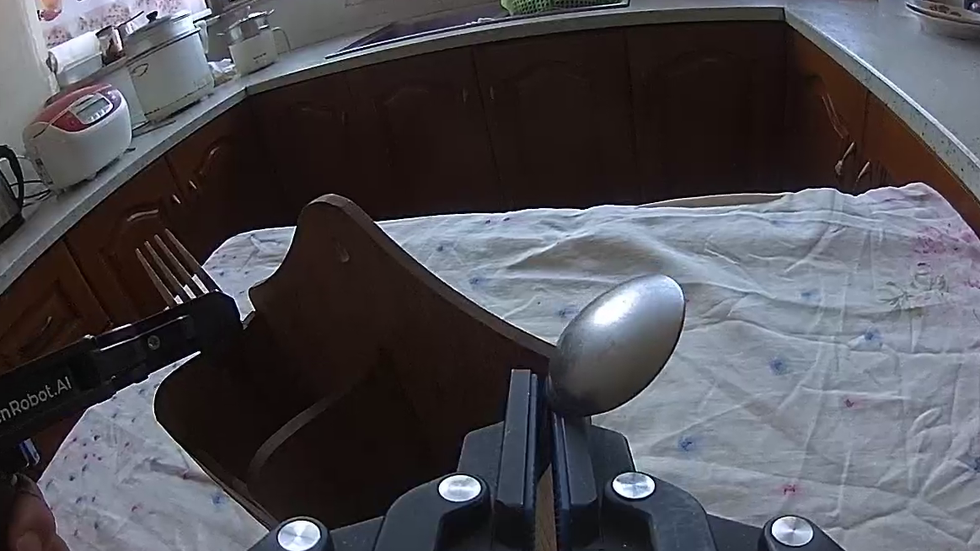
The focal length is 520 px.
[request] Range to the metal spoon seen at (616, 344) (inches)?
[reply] 4.0
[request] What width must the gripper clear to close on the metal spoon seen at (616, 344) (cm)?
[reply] 2.1
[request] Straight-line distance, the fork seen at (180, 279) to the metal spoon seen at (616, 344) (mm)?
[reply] 171
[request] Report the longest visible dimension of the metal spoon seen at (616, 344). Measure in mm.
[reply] 37
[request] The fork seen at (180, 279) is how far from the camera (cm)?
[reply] 17.0
